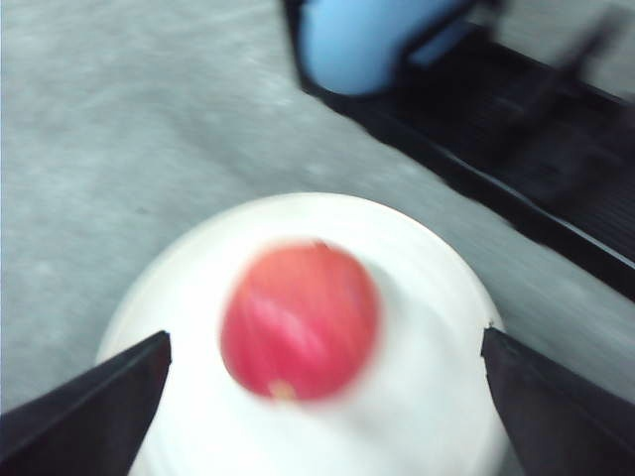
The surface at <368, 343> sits 19.7 centimetres from the camera.
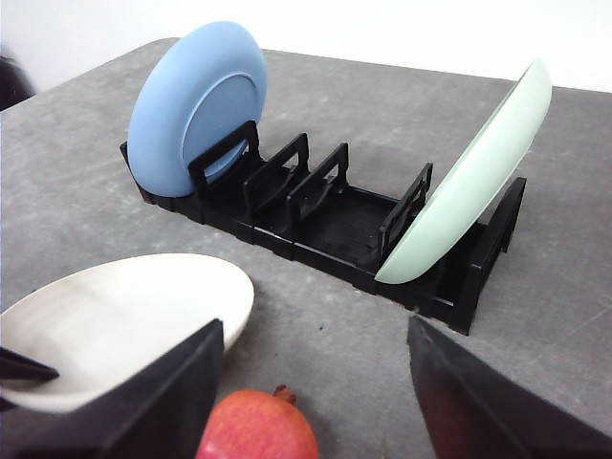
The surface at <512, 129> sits 24.6 centimetres from the camera.
